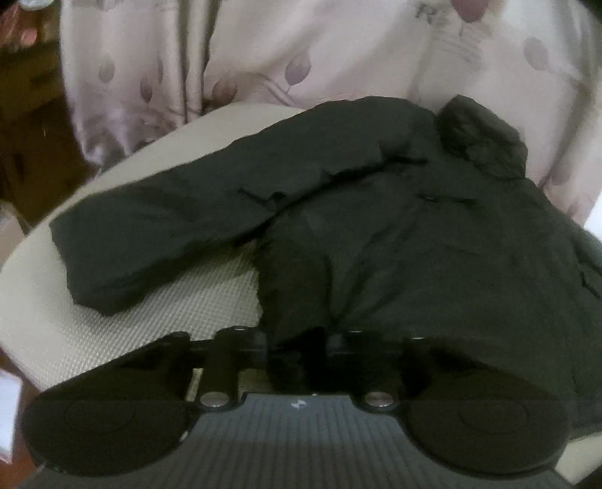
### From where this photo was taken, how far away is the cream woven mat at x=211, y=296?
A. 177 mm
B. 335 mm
A

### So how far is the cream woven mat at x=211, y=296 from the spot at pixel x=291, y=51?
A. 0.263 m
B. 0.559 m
B

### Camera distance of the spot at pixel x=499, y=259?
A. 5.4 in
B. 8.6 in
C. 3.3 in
B

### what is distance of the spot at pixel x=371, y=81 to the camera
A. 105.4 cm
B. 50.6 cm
B

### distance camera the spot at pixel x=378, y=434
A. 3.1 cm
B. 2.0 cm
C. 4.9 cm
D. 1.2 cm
C

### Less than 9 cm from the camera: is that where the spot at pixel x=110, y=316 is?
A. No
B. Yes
A

